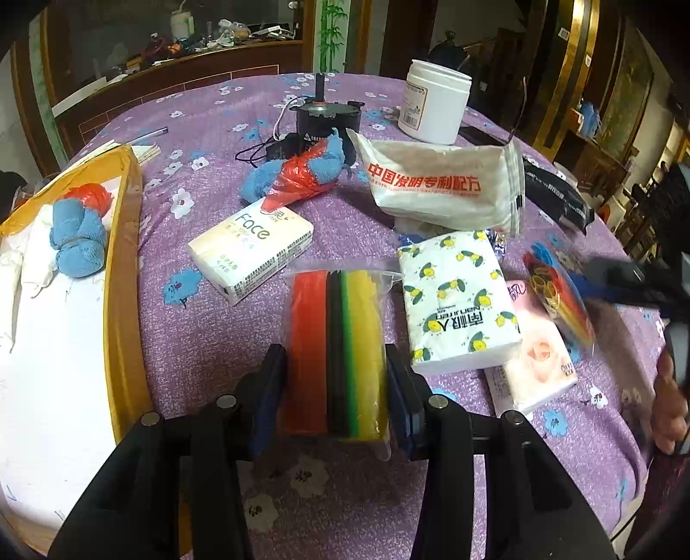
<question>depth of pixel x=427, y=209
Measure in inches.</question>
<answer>Roughly 5.5 in</answer>
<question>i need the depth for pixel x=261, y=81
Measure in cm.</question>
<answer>Roughly 42.9 cm</answer>
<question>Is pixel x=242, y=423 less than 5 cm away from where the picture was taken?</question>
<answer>No</answer>
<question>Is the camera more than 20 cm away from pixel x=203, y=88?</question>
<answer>Yes</answer>
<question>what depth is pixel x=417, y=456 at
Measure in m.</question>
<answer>Roughly 0.066 m</answer>
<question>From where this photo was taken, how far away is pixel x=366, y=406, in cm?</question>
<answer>Roughly 9.5 cm</answer>
